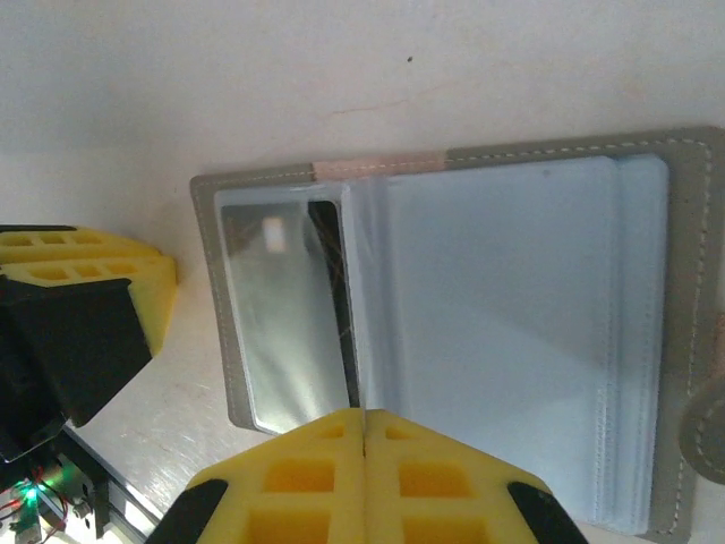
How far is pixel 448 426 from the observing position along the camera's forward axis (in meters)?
0.140

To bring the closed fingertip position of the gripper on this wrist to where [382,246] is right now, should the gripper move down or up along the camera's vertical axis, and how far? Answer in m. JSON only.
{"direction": "up", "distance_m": 0.041}

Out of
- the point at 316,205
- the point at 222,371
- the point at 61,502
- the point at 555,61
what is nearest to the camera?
the point at 555,61

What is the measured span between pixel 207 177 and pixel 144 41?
56 millimetres

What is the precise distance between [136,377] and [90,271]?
9.9cm

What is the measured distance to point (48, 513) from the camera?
34.1cm

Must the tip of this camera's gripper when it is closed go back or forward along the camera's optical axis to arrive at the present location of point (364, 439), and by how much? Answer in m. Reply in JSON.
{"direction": "back", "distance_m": 0.017}

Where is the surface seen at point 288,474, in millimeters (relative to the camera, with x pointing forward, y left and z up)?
(71, 12, -33)

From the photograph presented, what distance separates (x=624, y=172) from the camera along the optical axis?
0.100 meters

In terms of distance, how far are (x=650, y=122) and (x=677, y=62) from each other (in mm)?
12

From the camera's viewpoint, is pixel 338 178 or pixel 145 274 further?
pixel 145 274

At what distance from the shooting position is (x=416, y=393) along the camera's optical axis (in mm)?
142

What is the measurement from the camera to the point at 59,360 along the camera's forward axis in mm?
144

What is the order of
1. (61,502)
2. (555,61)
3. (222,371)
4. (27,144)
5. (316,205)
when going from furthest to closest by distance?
(61,502) > (27,144) > (222,371) > (316,205) > (555,61)

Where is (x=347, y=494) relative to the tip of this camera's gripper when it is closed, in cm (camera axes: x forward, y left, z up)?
(-3.3, 0.3, 0.3)

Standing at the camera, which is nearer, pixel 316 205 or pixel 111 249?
pixel 316 205

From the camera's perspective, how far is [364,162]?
0.436ft

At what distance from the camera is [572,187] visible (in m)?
0.106

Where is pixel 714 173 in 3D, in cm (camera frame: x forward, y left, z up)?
(9.2, -7.4, 2.0)

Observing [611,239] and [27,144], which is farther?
[27,144]

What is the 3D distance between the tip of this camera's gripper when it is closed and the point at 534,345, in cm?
5.4

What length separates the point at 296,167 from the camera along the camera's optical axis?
5.74 inches

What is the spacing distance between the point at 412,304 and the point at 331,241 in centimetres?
3.2

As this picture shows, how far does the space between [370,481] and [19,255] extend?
159 mm

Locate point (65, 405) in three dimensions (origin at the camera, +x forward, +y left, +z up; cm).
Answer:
(15.0, 10.1, -4.5)

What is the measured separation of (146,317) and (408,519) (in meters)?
0.142

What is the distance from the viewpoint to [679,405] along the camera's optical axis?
0.348ft
